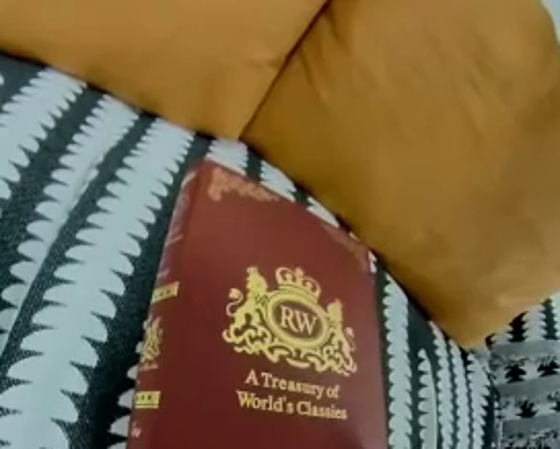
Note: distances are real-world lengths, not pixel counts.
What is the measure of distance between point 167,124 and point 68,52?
0.388ft

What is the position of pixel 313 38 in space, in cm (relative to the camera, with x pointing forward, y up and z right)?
(31.9, 19.3, 3.7)

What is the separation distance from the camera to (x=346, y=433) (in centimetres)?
16.6

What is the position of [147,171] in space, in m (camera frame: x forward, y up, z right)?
(0.262, 0.049, -0.112)

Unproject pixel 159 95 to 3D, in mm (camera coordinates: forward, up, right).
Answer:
(300, 132, -114)

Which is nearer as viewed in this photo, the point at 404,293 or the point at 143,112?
the point at 143,112

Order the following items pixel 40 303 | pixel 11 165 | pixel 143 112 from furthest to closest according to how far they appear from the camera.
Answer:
pixel 143 112
pixel 11 165
pixel 40 303

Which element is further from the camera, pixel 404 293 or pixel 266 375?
pixel 404 293

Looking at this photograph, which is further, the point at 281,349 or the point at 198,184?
the point at 198,184

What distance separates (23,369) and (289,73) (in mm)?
348

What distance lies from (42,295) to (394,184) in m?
0.347

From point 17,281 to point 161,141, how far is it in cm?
19.1

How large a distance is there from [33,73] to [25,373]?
27.3 centimetres

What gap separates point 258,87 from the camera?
1.049 feet

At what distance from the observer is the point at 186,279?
0.162 meters

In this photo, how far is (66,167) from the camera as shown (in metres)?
0.215

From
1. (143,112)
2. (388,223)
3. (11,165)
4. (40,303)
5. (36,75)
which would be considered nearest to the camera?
(40,303)

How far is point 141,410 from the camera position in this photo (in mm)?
114

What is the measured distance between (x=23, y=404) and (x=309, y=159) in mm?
348

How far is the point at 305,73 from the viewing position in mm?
331

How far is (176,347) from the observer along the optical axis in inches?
5.39

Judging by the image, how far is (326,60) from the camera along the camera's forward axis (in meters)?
0.320

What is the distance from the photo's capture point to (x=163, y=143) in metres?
0.298
